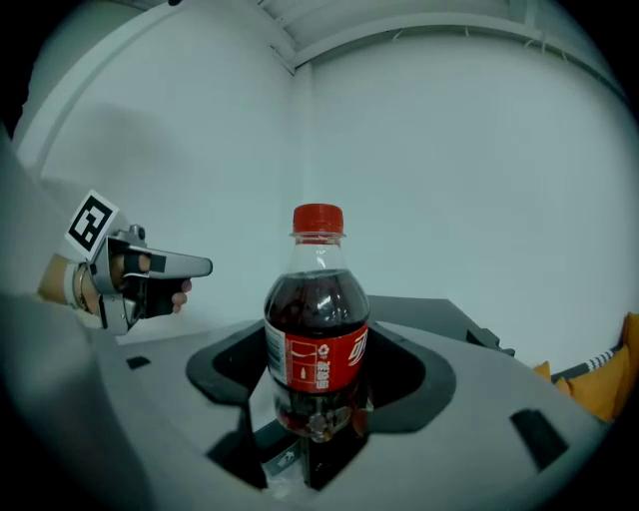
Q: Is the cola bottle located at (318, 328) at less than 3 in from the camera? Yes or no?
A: Yes.
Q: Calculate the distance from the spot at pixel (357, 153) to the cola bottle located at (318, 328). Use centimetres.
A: 73.0 cm.
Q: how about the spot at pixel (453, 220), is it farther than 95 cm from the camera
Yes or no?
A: No.
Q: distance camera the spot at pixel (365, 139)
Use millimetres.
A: 572 mm.
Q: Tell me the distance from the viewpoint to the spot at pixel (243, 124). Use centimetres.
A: 52.9 cm.
